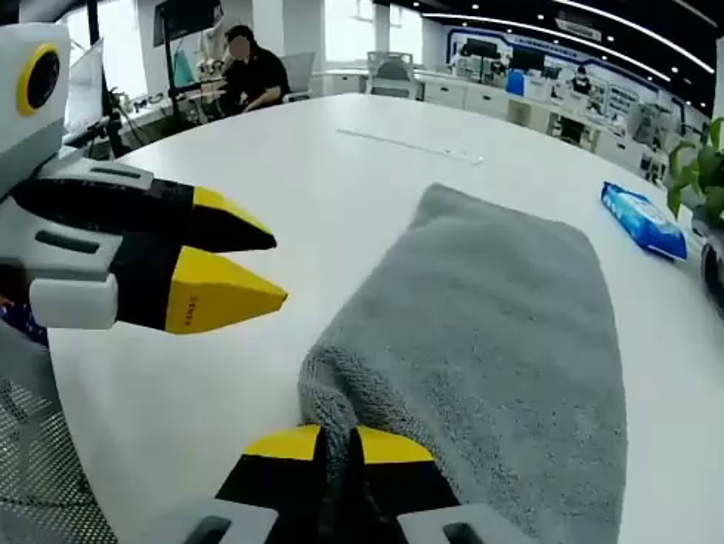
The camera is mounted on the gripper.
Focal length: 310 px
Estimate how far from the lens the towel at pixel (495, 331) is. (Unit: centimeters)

16.9 cm

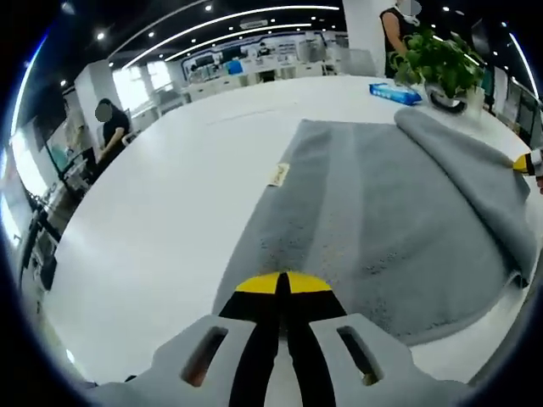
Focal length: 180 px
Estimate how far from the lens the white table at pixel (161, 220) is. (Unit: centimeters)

19.0 cm

